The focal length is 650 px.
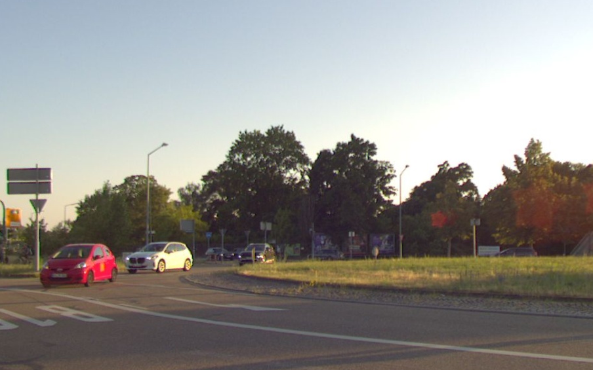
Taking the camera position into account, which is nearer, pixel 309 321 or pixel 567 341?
pixel 567 341

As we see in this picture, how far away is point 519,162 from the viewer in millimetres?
71215

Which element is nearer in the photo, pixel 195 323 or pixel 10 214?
pixel 195 323

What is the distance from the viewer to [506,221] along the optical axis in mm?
68978

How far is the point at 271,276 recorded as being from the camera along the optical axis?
23772 millimetres

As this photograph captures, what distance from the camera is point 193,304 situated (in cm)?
1520

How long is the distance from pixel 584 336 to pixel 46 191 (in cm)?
2703

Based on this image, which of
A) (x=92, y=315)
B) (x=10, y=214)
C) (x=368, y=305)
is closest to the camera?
(x=92, y=315)

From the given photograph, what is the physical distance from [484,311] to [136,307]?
7.57 meters

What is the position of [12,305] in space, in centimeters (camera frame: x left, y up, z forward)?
(688, -286, 1605)

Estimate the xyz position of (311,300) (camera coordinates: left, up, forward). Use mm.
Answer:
(-390, -2738, 15728)

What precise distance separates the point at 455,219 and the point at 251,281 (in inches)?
2047

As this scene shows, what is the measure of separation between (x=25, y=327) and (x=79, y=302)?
5.17 m

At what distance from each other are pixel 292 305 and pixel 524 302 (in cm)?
502

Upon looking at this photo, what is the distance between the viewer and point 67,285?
22272mm

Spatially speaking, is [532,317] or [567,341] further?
[532,317]

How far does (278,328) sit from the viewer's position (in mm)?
10533

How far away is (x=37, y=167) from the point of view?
3100 centimetres

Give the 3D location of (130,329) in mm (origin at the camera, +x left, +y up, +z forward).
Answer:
(2742, -2340, 10818)

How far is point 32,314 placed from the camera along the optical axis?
1353 cm

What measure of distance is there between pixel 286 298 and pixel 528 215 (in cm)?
5776

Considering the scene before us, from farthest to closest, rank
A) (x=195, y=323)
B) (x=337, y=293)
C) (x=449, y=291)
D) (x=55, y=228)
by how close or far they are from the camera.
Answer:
(x=55, y=228), (x=337, y=293), (x=449, y=291), (x=195, y=323)

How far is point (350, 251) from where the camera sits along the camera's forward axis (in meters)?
75.5
